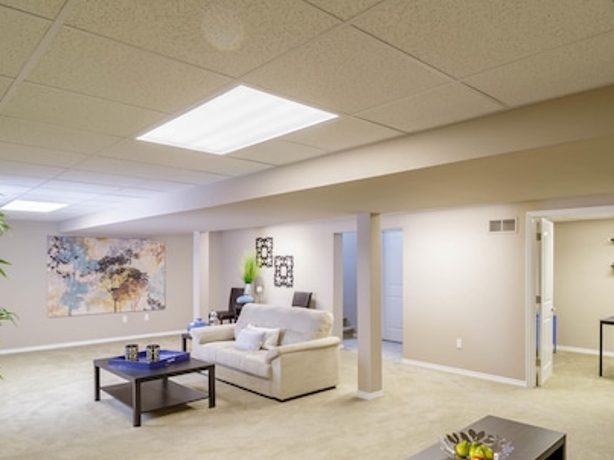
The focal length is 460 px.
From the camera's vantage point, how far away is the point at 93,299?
30.0 ft

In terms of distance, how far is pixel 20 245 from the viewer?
8.56 m

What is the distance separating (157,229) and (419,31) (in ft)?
23.3

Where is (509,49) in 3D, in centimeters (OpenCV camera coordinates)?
(77, -68, 173)

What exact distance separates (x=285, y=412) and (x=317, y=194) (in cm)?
222

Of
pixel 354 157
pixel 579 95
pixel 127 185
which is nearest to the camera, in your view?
pixel 579 95

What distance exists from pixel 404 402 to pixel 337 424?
37.2 inches

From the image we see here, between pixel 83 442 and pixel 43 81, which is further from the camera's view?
pixel 83 442

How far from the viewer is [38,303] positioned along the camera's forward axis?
8.63 m

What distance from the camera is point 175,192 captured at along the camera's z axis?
547 centimetres

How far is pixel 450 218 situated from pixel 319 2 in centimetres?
507

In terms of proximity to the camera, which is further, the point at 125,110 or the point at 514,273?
the point at 514,273

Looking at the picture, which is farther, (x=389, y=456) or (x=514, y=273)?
(x=514, y=273)

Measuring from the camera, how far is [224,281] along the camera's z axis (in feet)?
34.1

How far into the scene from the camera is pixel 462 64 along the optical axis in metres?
1.88

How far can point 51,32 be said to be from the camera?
179cm

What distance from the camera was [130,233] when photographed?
29.9 feet

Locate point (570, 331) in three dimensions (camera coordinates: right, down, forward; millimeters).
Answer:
(4321, 1656, 7068)

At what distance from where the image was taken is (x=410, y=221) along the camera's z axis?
6642mm

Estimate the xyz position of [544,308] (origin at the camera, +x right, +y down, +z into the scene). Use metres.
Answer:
(2.92, 0.96, 5.35)

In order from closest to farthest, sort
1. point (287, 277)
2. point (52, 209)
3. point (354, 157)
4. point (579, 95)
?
point (579, 95) → point (354, 157) → point (52, 209) → point (287, 277)

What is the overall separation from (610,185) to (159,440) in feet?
13.5

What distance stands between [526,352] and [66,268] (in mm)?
7947
